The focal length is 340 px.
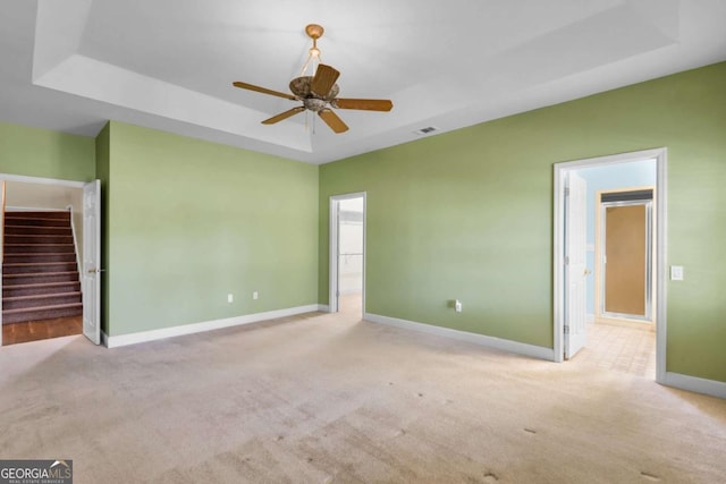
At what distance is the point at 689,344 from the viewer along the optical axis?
2.96 meters

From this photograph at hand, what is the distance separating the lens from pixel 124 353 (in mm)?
3889

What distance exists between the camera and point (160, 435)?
2250 mm

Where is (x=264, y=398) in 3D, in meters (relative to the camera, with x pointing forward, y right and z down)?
(2.80, -0.81, 1.29)

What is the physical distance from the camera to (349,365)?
355 cm

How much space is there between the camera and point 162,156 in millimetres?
4516

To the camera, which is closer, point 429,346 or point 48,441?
point 48,441

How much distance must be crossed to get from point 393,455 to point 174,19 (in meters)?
3.70

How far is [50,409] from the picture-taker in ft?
8.47

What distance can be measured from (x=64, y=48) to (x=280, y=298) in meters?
4.09

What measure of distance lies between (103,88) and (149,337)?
116 inches

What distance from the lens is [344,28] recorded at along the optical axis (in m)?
2.96

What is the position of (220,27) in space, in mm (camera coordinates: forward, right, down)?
(2957, -1237, -1863)

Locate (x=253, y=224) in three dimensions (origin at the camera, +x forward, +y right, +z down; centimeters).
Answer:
(549, -177, -27)

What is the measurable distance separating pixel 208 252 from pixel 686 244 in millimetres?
5474

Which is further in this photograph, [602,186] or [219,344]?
[602,186]

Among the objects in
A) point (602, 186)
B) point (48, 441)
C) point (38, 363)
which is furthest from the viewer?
point (602, 186)

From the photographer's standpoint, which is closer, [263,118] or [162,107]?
[162,107]

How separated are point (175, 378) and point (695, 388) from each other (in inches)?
182

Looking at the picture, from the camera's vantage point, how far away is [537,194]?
3822 millimetres

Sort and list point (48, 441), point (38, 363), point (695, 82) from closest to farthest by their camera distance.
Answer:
point (48, 441)
point (695, 82)
point (38, 363)

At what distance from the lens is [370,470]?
192cm

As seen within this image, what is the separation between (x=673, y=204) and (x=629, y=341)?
2331 mm
